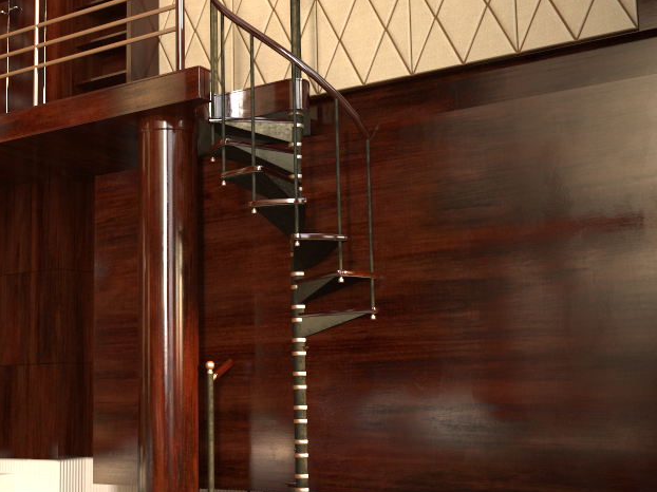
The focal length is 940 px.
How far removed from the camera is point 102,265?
17.8ft

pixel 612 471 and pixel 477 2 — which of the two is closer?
pixel 612 471

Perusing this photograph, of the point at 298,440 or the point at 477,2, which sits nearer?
the point at 298,440

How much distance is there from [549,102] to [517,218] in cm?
53

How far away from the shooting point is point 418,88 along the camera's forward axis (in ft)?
17.2

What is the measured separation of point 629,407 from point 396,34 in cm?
247

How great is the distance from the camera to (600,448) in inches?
153

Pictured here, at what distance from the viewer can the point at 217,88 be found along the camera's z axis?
16.7ft

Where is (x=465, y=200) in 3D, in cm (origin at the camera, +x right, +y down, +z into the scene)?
(63, -21, 432)

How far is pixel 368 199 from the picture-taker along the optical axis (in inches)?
180

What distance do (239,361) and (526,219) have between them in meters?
1.68

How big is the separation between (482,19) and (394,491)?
2494mm

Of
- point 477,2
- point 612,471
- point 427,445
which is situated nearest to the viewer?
point 612,471

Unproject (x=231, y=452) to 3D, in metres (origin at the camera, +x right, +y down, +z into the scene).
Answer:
(-0.50, 1.07, 4.82)

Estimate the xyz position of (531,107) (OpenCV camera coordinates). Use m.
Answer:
(0.91, -0.62, 4.21)

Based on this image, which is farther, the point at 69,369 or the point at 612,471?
the point at 69,369

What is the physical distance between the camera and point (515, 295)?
13.6 ft

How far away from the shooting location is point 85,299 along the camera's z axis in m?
6.21

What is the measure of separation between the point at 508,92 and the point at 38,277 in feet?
10.7

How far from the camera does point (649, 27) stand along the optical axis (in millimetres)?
4576

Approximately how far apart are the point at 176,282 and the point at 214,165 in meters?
0.74

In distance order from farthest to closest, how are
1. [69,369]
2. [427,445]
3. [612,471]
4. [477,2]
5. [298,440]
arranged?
[69,369] > [477,2] > [298,440] > [427,445] > [612,471]

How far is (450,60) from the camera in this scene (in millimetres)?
5065
